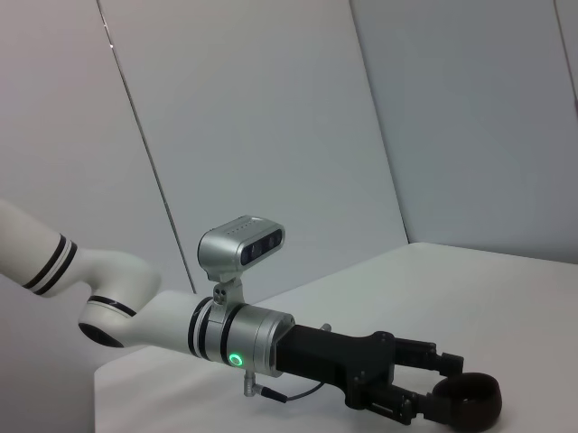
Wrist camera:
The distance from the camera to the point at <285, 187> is 91.7 cm.
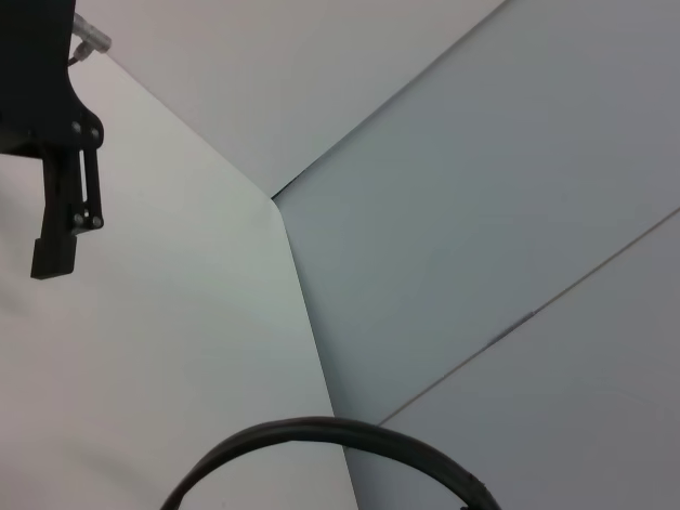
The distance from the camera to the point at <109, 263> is 47.3 cm.
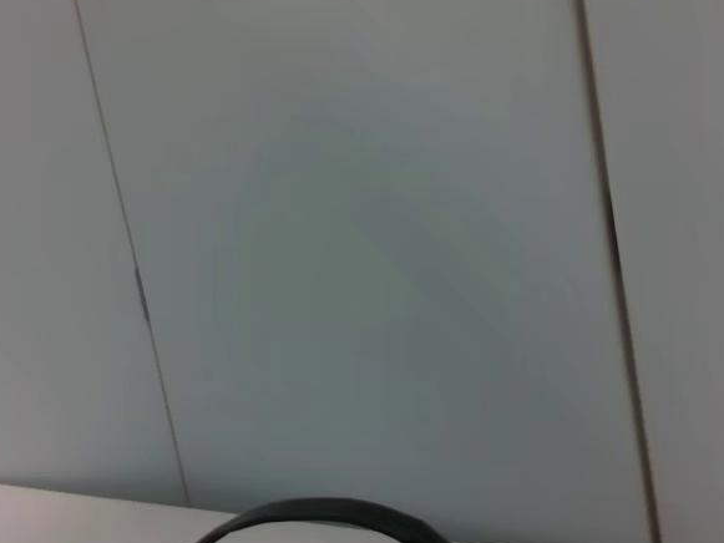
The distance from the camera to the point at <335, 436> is 56.9 cm.
